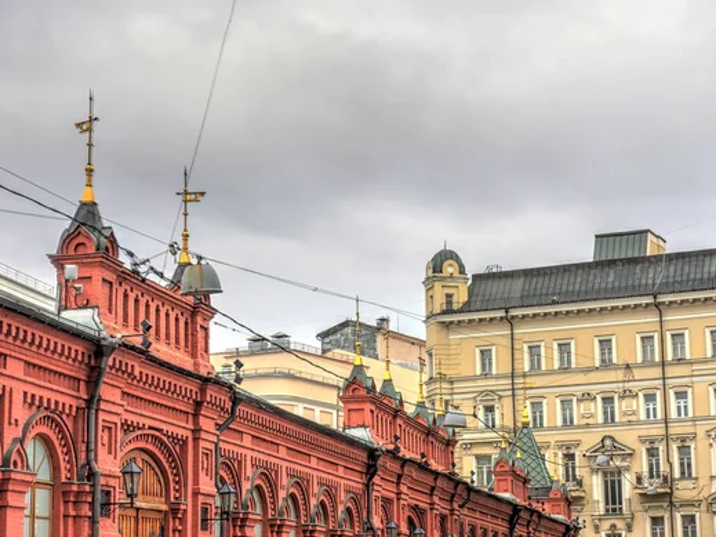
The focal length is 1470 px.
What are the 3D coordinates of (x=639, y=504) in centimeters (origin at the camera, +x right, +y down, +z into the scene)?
(1518, 1273, 7941)

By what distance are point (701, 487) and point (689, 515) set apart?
5.53 feet

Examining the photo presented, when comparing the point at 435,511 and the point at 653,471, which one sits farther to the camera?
the point at 653,471

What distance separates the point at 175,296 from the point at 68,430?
477cm

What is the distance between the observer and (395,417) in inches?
1586

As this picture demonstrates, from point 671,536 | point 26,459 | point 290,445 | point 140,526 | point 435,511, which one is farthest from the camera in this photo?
point 671,536

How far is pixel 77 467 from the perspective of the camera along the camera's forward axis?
22693 millimetres

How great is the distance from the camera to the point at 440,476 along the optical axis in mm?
43881

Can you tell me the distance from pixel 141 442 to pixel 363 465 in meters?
12.5

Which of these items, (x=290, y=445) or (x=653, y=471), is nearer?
(x=290, y=445)

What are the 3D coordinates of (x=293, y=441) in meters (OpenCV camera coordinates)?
(-1.42, 3.77, 32.15)

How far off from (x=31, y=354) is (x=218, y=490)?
23.0ft

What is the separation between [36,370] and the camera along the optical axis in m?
21.7

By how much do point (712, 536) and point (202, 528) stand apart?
181 feet

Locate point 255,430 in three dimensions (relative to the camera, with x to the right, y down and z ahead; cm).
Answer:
(-209, 330, 3010)

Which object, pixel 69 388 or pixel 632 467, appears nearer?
pixel 69 388

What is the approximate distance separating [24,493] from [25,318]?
2.50 meters

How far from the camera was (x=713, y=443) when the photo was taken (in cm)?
7767

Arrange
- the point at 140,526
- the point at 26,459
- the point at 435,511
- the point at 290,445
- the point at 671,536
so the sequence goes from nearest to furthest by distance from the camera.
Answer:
the point at 26,459 → the point at 140,526 → the point at 290,445 → the point at 435,511 → the point at 671,536

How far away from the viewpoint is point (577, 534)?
67211 mm

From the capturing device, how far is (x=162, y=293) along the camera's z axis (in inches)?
1031

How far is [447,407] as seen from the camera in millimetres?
77199

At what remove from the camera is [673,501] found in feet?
257
